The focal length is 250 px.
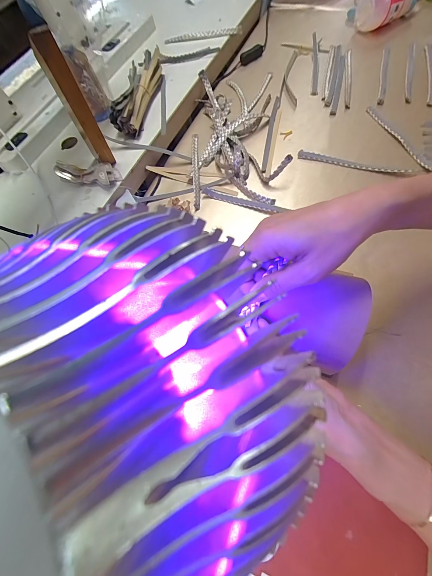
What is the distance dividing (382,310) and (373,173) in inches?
9.53

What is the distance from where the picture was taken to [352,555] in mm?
251

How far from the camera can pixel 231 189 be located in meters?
0.458

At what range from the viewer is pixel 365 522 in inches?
10.29

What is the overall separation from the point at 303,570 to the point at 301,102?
714mm

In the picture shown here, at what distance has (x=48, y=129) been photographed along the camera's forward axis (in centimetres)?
50.0

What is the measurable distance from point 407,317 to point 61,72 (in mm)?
556

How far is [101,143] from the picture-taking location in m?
0.429

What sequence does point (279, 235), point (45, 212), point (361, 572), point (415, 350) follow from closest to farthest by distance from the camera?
1. point (279, 235)
2. point (361, 572)
3. point (415, 350)
4. point (45, 212)

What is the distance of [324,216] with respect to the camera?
19.6 centimetres

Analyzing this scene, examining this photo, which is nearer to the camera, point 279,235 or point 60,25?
point 279,235

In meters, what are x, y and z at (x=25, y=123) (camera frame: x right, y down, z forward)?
(-0.404, -0.349, 0.536)

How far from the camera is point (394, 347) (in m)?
0.320

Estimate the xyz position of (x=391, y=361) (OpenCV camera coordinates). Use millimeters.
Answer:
(216, 90, 313)

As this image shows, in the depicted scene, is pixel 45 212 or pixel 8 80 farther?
pixel 8 80

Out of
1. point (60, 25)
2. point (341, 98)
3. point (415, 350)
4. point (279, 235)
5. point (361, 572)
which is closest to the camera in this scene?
point (279, 235)

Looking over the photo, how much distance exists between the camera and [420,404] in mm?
293

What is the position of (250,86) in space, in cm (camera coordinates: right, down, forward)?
(8.4, -48.9, 61.4)

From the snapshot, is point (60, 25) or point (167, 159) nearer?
point (167, 159)

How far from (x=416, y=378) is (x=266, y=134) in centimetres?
47.7

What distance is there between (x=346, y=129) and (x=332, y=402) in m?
0.504

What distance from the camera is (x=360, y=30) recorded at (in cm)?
59.1

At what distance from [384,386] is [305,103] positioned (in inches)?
21.18
